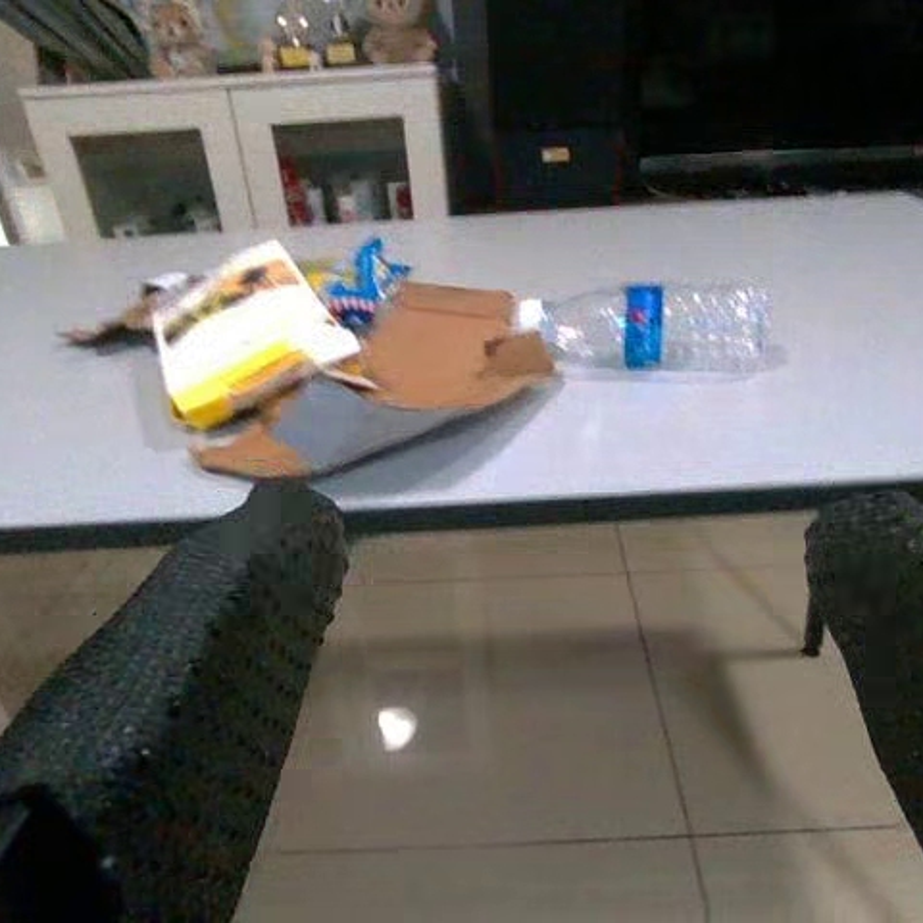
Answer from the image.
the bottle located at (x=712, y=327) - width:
5 centimetres
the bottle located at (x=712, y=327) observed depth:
46 centimetres
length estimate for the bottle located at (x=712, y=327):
14 centimetres
